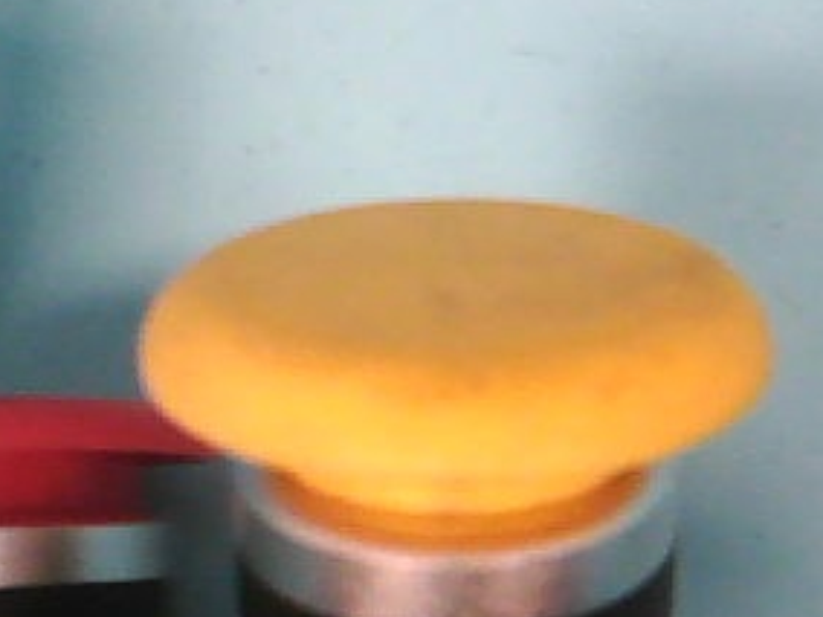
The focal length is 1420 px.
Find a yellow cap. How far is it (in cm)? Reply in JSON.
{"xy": [456, 360], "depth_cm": 9.5}
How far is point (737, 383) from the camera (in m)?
0.105
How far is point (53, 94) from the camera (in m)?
0.179
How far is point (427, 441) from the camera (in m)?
0.091
